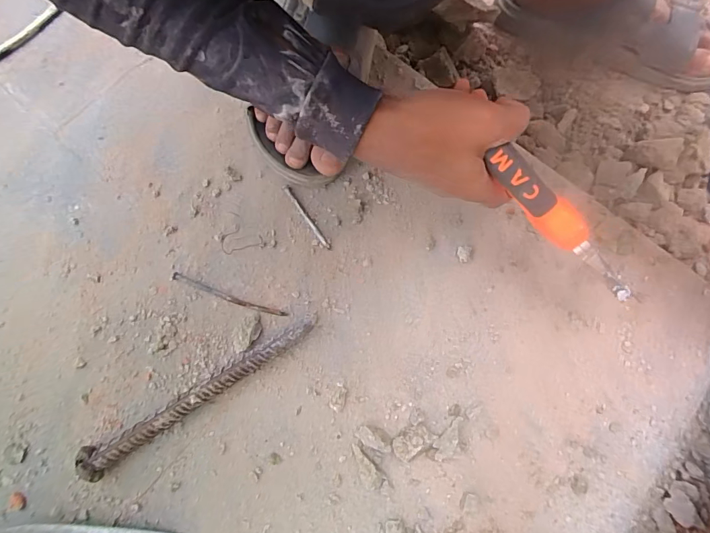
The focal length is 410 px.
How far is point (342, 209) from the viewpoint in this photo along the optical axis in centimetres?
38.1

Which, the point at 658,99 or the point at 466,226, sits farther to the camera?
the point at 658,99

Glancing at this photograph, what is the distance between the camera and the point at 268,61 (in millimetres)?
230

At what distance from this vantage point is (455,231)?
37.4 centimetres

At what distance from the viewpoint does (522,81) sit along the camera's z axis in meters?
0.440

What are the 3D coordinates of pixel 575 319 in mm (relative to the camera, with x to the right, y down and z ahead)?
(192, 46, 355)

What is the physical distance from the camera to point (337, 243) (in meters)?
0.372

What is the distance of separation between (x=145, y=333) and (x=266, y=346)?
0.353ft

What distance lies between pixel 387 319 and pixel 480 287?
0.088 meters

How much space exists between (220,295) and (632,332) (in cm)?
35.8

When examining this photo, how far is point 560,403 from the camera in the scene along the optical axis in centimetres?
33.6

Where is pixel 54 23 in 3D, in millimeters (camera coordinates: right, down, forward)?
(-315, -255, 429)

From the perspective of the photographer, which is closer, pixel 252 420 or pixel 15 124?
pixel 252 420

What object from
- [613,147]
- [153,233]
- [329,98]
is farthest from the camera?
[613,147]

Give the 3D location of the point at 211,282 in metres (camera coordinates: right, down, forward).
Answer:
(-0.126, 0.014, 0.359)

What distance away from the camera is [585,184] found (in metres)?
0.396

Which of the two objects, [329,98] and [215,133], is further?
[215,133]

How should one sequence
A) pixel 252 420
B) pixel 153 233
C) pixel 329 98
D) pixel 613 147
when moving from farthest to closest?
pixel 613 147 > pixel 153 233 > pixel 252 420 > pixel 329 98

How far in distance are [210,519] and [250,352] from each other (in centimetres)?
12.7

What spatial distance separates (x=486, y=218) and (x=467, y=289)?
0.071m

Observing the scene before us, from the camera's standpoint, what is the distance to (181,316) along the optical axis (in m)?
0.351

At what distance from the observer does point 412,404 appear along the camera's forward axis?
1.093 ft

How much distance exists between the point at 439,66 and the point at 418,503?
16.93 inches
